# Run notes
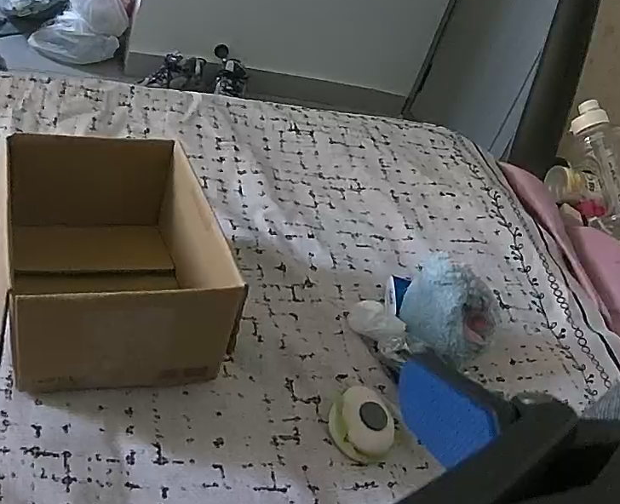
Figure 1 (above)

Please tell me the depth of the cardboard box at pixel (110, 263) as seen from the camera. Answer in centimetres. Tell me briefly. Depth: 54 centimetres.
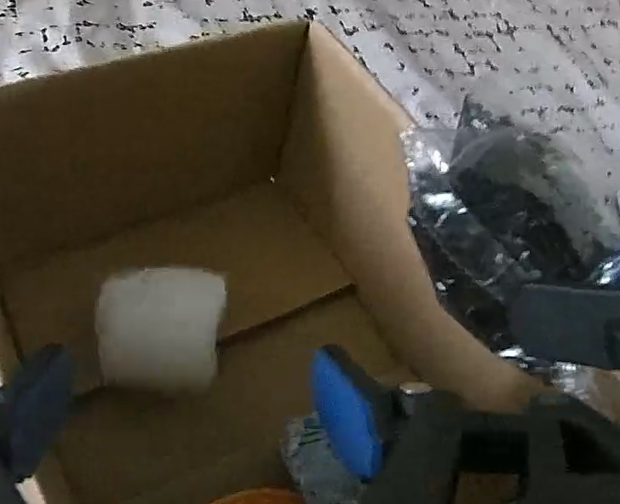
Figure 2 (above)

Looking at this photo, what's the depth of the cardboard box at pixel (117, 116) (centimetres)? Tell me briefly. Around 23 centimetres.
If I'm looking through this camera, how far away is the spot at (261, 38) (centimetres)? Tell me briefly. 24 centimetres or so.
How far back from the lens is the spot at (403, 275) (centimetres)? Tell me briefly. Around 26 centimetres.
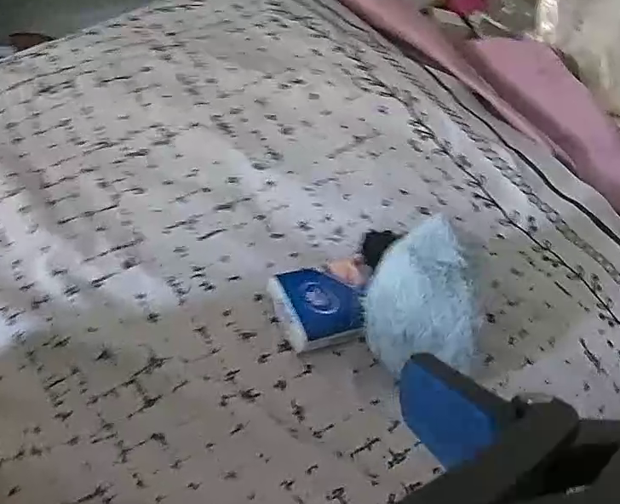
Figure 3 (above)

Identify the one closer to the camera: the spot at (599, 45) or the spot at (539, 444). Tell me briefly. The spot at (539, 444) is nearer.
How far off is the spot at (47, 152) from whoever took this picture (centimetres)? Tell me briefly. Looks like 47 centimetres.
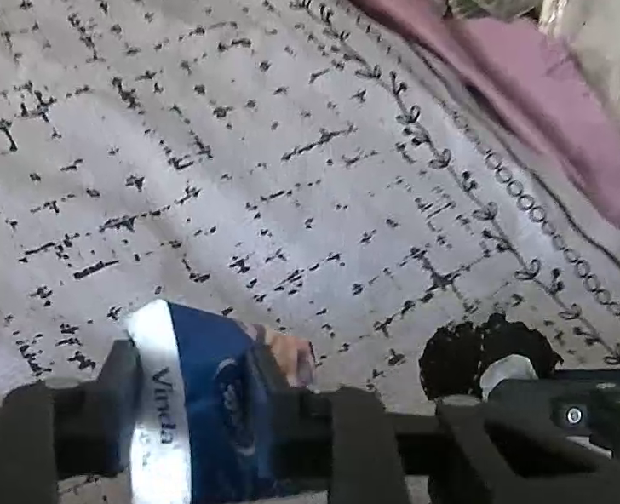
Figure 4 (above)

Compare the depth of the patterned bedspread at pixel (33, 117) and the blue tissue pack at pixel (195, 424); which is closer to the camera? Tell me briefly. Closer: the blue tissue pack
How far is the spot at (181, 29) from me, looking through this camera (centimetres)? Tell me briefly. Roughly 36 centimetres.
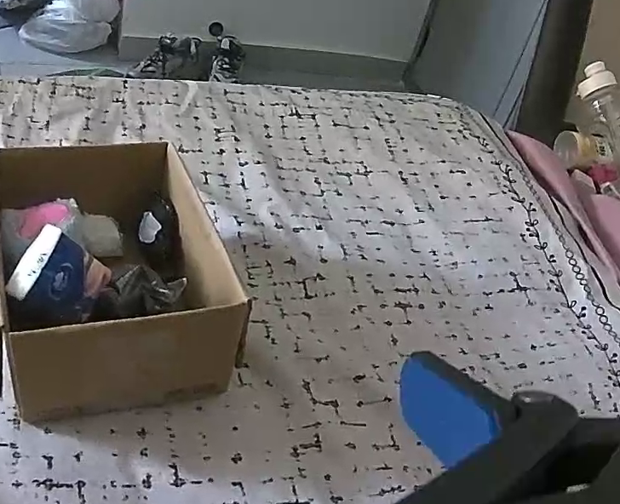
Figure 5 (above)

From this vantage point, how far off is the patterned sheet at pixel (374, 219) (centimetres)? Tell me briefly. 69 centimetres or so.
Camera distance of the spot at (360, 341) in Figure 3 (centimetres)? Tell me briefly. The depth is 41 centimetres.
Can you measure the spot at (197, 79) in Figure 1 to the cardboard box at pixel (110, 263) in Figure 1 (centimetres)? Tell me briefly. That's roughly 123 centimetres.
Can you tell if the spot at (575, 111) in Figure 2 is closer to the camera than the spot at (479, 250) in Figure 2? No
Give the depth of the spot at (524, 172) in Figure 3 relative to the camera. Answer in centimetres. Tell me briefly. It's 52 centimetres away.
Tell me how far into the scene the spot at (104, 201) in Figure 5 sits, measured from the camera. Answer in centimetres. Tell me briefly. Depth: 53 centimetres.
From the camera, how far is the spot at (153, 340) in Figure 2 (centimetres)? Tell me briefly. About 23 centimetres.
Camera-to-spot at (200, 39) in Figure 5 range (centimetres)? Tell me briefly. Maybe 165 centimetres.
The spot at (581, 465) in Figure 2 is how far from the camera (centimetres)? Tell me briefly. About 9 centimetres.
